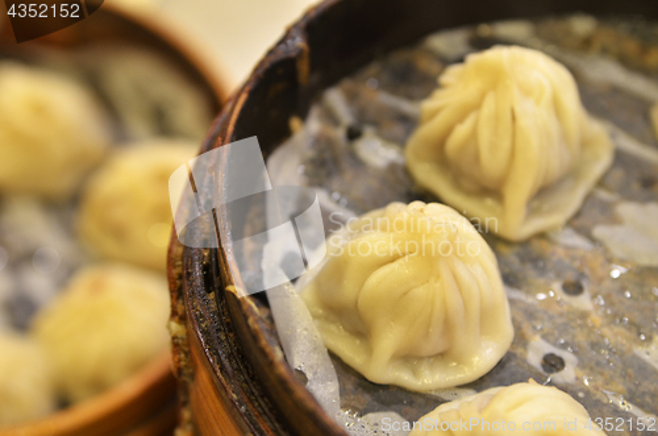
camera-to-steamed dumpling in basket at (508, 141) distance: 225mm
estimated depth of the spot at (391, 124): 245mm
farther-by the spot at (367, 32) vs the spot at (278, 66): 38mm
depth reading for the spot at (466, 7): 264mm
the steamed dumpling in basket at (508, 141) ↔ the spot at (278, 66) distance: 61mm
